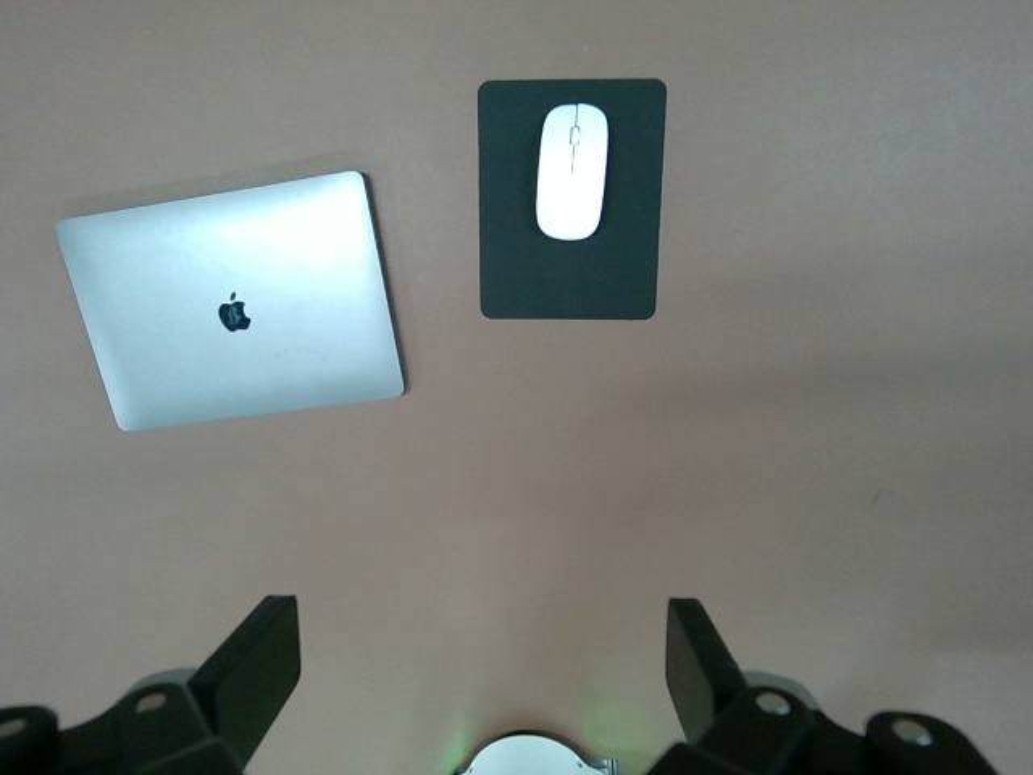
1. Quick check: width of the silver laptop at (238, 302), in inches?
approximately 8.3 in
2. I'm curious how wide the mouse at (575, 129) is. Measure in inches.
approximately 2.3 in
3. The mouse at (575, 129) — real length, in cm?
approximately 11.4 cm
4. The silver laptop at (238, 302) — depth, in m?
approximately 0.595 m
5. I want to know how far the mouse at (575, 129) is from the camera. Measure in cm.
approximately 53.2 cm
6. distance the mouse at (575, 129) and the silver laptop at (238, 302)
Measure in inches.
approximately 13.8 in
